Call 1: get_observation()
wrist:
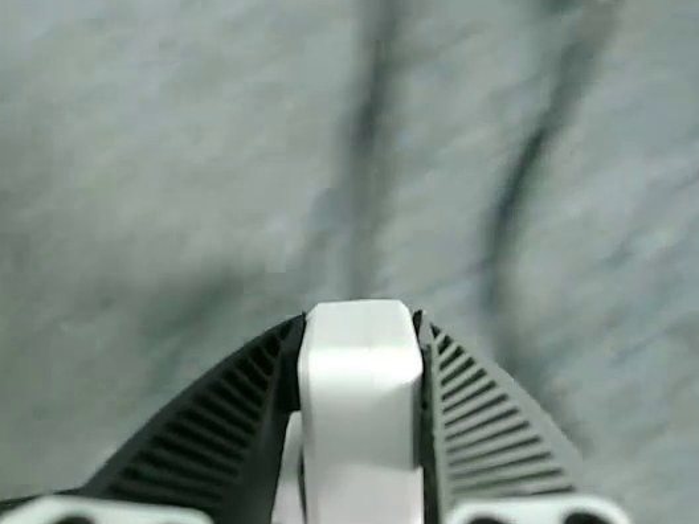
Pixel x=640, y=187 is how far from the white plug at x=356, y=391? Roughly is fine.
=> about 88 millimeters
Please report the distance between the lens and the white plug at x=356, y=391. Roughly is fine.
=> about 108 millimeters
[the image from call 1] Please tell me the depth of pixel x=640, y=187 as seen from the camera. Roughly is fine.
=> about 144 millimeters
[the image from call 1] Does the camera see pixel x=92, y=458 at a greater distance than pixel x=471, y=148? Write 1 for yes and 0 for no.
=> 1
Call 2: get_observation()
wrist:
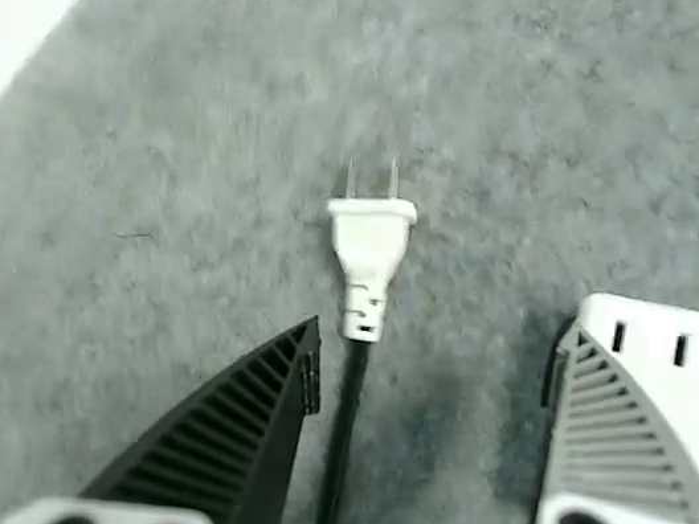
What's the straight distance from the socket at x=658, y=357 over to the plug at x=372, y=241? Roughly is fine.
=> about 75 millimeters
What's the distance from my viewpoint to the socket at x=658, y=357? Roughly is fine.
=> about 127 millimeters
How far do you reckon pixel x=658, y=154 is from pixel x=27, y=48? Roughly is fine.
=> about 241 millimeters
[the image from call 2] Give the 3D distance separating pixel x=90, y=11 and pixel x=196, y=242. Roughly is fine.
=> about 118 millimeters
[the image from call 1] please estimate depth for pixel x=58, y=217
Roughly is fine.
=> about 171 millimeters
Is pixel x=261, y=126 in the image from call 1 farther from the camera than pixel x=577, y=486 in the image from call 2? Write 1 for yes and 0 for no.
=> 1
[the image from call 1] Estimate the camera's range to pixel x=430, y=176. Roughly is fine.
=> about 152 millimeters
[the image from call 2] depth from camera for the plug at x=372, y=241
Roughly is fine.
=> about 165 millimeters
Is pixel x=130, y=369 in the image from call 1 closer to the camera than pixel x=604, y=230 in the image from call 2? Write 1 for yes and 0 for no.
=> 0
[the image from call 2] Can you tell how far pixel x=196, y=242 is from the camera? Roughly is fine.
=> about 196 millimeters
